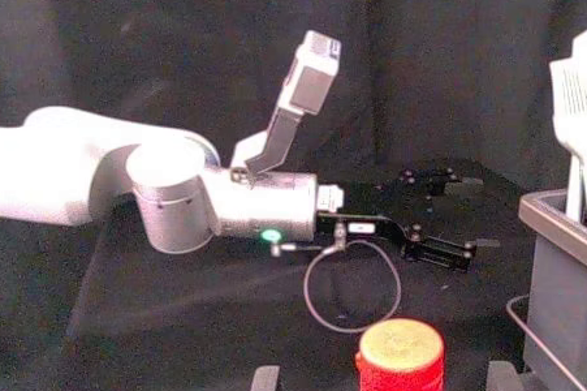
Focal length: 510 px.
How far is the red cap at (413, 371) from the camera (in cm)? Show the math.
Actual size ≈ 2.7 cm
Edges: (359, 371), (443, 371)
Size in pixels = 443 - 359 = 84 px
Depth = focal length * actual size / size in pixels = 510 * 2.7 / 84 = 16.4 cm
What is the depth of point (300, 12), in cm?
75.2
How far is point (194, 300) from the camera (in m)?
0.505
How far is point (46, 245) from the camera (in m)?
0.850
